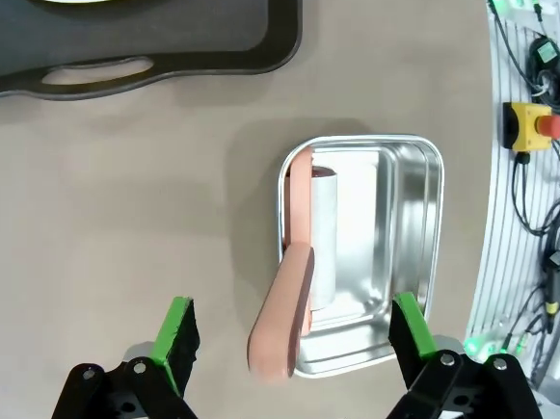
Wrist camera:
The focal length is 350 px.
I want to know how far the surface at 267,387 is from the emergency stop button near 535,125.
A) 1.40 m
B) 0.53 m
C) 0.86 m
Answer: B)
Is the surface at 333,274 less than 0.5 m away from where the picture was taken?
A) Yes
B) No
Answer: A)
Based on this photo, what's the distance between the surface at 223,41 and the surface at 285,359?
A) 0.35 m
B) 0.21 m
Answer: B)
Let me know how far beyond the surface at 285,359 the emergency stop button near 535,125 sits along the viewing direction.
A) 1.06 m
B) 0.47 m
C) 0.71 m
D) 0.32 m
Answer: D)
how much further back is the surface at 267,387 compared to the surface at 223,41
A) 0.06 m
B) 0.08 m
Answer: B)
what depth is the surface at 494,53 at
A) 0.46 m
B) 1.04 m
C) 0.69 m
D) 1.56 m
Answer: A)
